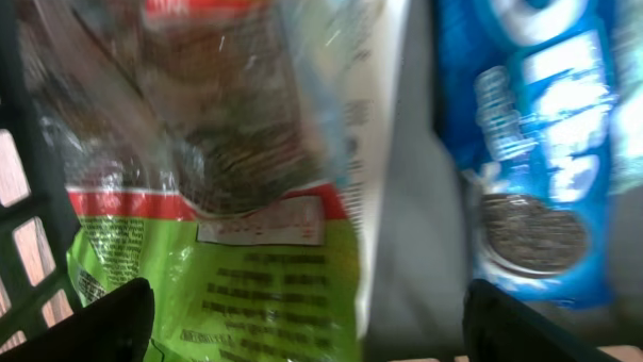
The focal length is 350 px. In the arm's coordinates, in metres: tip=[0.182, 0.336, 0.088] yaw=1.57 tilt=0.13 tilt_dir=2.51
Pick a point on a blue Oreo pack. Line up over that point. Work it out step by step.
Blue Oreo pack: at (526, 33)
Going straight down, the gripper lands at: (300, 299)
Offset right in the image ≈ 0.070 m
Offset up in the image ≈ 0.070 m
Image right, in the arm's axes = (cos(yaw), sin(yaw)) = (cos(1.57), sin(1.57)) = (0.001, 1.000)
Image up, in the arm's axes = (-sin(yaw), cos(yaw)) = (-1.000, 0.001)
Move = offset right · image right + offset up · image up = 0.070 · (0.001, 1.000) + 0.070 · (-1.000, 0.001) = (-0.070, 0.070) m
Goal = tip + move = (0.182, 0.336) + (-0.070, 0.070) = (0.112, 0.406) m
Distance to move = √((-0.070)² + 0.070²) = 0.099 m
Lined up before the move (within 0.02 m)? 0.099 ≥ 0.02, so no
